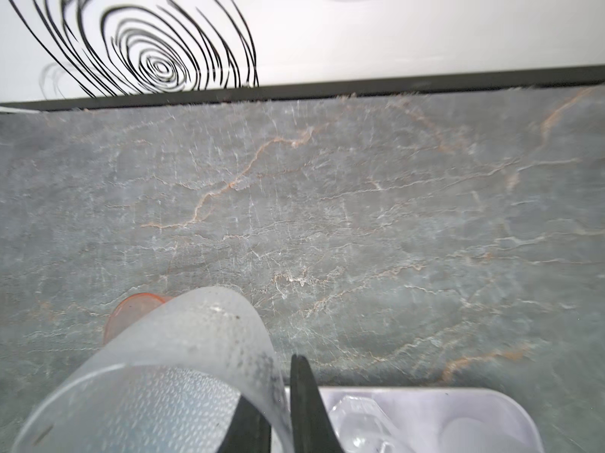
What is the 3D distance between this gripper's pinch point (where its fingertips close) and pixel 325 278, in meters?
0.202

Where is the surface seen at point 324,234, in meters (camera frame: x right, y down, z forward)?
(0.023, 0.009, 0.304)

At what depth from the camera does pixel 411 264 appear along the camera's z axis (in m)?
0.289

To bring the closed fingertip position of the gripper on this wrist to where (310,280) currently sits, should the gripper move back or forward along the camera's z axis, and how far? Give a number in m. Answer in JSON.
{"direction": "forward", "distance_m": 0.200}

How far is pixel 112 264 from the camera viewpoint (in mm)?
318

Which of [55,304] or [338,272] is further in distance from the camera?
[55,304]

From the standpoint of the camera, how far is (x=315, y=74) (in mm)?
363

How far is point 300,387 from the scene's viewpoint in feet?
0.248

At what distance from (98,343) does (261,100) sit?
37.2cm

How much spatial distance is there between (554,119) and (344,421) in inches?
14.90

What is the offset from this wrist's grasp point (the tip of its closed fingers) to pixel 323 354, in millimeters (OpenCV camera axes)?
(32, 78, 181)

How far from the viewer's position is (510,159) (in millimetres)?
305

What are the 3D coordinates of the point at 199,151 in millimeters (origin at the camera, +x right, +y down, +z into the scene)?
(-146, -98, 343)

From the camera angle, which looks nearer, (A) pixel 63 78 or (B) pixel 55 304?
(B) pixel 55 304

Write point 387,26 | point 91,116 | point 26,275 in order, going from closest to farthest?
point 387,26 → point 26,275 → point 91,116

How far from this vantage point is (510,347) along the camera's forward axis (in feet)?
0.869

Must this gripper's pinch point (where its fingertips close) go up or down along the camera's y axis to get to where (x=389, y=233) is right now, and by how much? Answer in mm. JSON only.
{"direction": "up", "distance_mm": 42}

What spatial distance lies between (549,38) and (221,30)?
374 mm

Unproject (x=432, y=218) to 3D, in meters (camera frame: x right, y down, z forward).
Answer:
(0.142, -0.009, 0.298)

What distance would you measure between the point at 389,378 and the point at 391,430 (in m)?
0.042

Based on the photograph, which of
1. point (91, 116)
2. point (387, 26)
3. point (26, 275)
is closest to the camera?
point (387, 26)

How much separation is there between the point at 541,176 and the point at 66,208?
606 mm

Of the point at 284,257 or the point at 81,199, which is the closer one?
the point at 284,257

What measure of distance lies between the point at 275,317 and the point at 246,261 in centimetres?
7.1

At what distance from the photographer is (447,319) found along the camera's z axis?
0.900 ft

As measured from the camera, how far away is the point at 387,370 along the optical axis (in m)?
0.268

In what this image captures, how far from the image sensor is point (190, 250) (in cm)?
31.4
